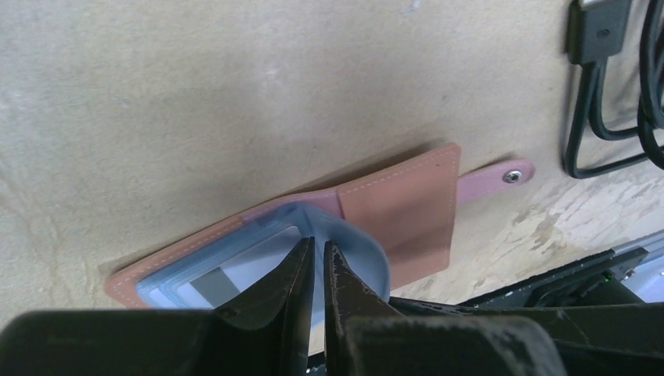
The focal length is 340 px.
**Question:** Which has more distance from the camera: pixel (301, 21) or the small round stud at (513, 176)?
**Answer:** the small round stud at (513, 176)

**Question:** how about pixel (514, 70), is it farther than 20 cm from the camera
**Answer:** no

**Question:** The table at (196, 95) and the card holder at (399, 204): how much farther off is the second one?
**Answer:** 5.5 cm

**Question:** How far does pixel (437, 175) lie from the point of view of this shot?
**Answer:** 15.6 cm

